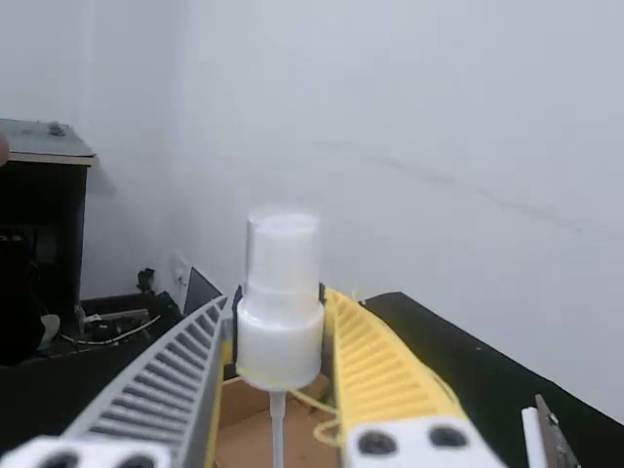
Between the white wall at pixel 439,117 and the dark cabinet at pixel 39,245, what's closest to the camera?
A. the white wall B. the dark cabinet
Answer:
A.
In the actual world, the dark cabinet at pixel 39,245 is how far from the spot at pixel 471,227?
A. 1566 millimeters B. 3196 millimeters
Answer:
A.
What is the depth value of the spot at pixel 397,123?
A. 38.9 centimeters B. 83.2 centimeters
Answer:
B.
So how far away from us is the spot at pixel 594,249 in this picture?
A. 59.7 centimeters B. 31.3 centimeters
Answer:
A.
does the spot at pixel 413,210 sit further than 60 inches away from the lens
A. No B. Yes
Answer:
A.
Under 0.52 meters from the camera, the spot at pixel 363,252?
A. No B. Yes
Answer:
A.
